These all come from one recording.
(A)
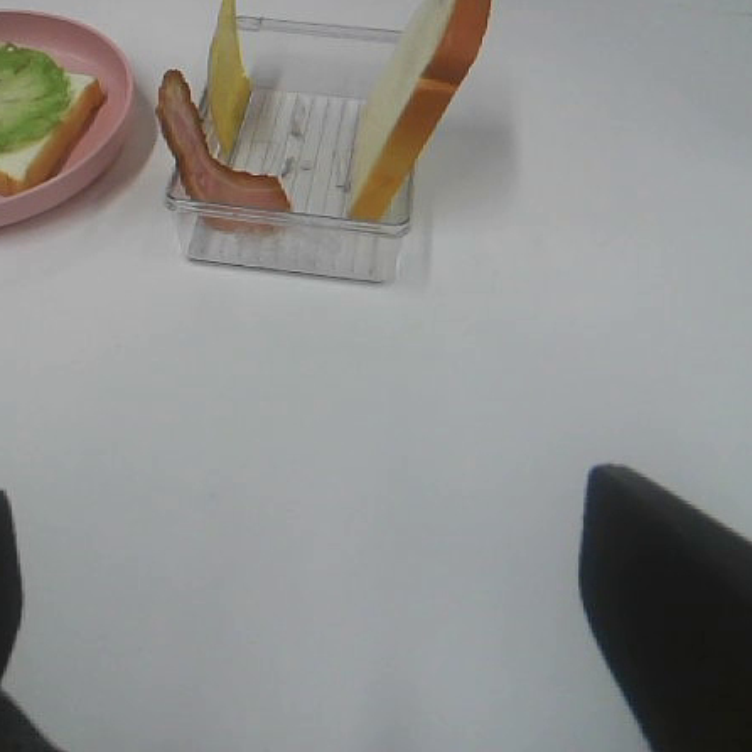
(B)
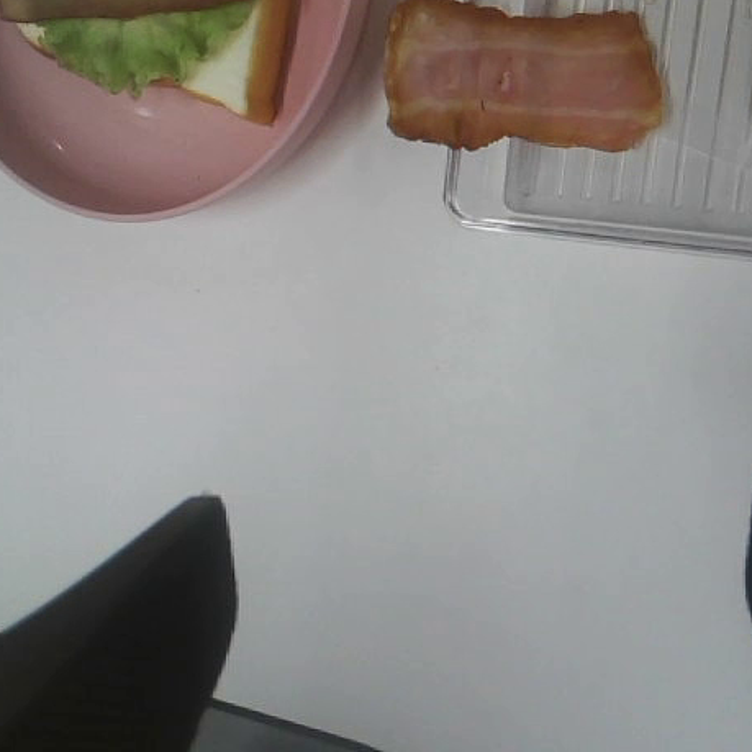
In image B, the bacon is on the right.
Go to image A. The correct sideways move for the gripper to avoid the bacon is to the right.
